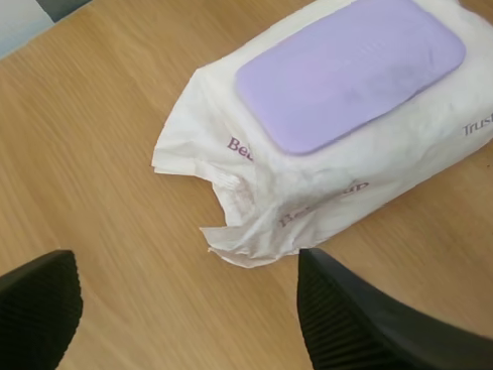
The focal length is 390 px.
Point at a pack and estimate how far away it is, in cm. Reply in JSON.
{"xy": [302, 191], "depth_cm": 19.0}
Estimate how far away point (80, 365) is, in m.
0.246
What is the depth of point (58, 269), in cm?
10.9
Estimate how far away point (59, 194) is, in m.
0.292
